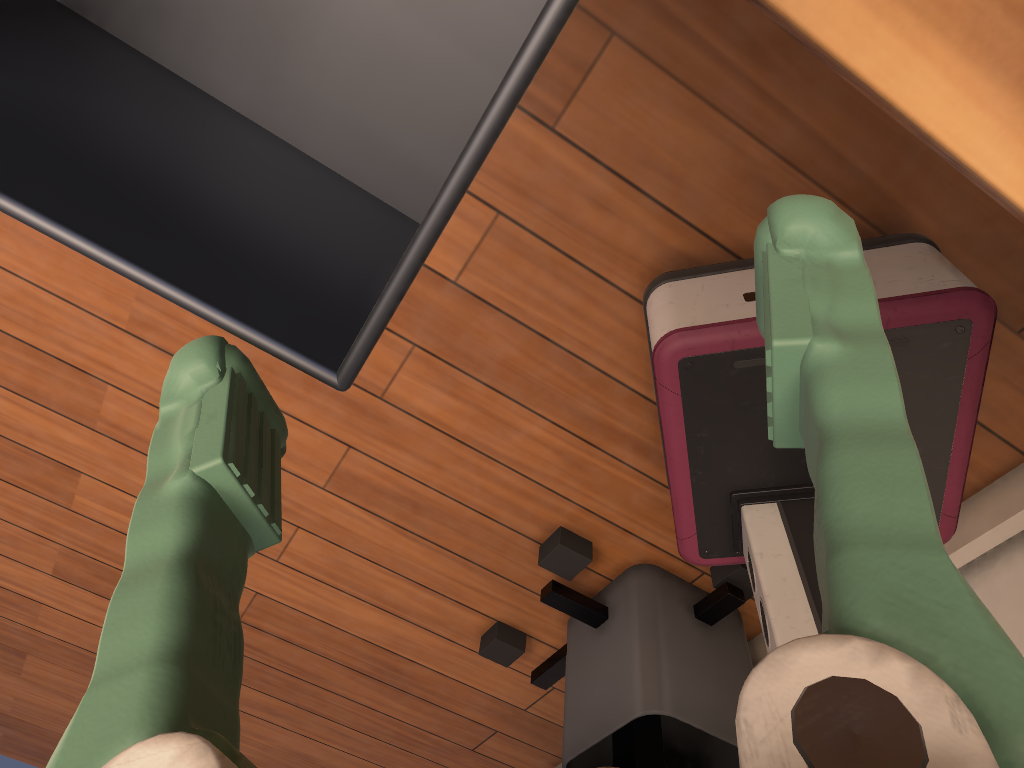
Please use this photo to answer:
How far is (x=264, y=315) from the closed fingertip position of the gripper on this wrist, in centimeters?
4.9

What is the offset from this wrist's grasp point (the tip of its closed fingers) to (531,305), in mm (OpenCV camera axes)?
(34, -115, 919)

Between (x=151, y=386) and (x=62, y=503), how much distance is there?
462 millimetres

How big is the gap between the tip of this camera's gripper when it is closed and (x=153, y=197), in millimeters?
82

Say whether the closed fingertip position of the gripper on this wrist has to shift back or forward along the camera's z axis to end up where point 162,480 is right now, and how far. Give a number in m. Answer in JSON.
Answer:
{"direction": "back", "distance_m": 0.028}

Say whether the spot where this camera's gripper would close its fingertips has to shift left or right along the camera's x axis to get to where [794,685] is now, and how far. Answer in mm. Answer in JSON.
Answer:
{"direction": "right", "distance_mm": 26}

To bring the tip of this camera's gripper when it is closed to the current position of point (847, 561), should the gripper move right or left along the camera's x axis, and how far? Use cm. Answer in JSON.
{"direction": "right", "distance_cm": 3.6}

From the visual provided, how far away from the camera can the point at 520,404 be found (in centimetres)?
116.8

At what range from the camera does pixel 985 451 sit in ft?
3.687

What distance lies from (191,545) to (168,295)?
0.187 feet

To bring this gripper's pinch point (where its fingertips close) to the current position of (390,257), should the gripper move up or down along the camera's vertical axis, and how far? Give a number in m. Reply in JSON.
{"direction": "up", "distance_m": 0.024}

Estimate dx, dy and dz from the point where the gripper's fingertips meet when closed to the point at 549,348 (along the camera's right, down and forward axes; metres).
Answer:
(0.065, -0.048, 0.961)

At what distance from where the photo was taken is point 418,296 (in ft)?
3.498

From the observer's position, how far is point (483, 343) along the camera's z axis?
43.47 inches

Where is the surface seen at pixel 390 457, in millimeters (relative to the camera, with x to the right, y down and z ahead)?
(-235, 142, 1272)

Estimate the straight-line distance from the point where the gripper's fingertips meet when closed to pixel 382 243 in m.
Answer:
0.067

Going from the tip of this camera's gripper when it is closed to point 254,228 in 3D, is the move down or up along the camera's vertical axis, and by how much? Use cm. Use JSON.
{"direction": "up", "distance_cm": 2.6}

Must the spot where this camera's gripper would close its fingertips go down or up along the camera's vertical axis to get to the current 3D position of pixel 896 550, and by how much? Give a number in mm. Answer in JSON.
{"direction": "down", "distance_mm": 28}

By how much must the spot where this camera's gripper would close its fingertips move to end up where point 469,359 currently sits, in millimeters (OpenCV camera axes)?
(-70, -31, 990)

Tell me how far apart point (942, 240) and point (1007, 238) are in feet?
0.278
